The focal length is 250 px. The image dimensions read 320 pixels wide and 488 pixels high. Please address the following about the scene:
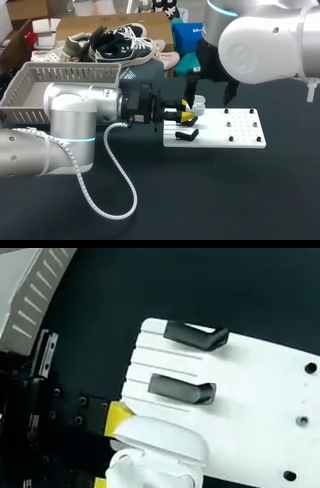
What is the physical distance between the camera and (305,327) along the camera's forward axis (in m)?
0.27

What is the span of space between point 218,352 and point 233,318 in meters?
0.05

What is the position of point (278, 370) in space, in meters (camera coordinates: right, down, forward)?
(0.129, -0.001, 0.254)

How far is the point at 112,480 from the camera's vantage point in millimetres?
108

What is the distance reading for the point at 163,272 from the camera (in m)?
0.33

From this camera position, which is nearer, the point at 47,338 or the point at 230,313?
the point at 47,338

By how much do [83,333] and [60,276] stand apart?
126mm

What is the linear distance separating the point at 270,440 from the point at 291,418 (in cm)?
3.5

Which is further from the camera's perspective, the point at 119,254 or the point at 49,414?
the point at 119,254

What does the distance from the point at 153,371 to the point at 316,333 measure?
20.3 cm

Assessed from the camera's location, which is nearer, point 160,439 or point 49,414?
point 160,439

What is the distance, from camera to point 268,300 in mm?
287

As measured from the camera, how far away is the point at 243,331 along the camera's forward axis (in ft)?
0.93

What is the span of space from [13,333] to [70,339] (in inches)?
3.26

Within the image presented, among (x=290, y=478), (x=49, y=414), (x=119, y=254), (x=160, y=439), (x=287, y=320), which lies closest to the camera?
(x=160, y=439)

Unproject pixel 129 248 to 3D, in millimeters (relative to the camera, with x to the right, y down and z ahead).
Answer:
(-51, -185, 357)

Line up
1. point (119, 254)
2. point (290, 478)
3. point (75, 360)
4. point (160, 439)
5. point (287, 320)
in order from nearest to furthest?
point (160, 439)
point (290, 478)
point (287, 320)
point (75, 360)
point (119, 254)

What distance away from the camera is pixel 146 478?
0.374 feet

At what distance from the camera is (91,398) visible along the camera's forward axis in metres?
0.14

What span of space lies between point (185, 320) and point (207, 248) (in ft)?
0.40

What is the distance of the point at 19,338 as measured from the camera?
313 mm

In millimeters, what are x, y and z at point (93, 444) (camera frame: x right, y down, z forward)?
(-40, 44, 141)

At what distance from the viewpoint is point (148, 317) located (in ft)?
1.03
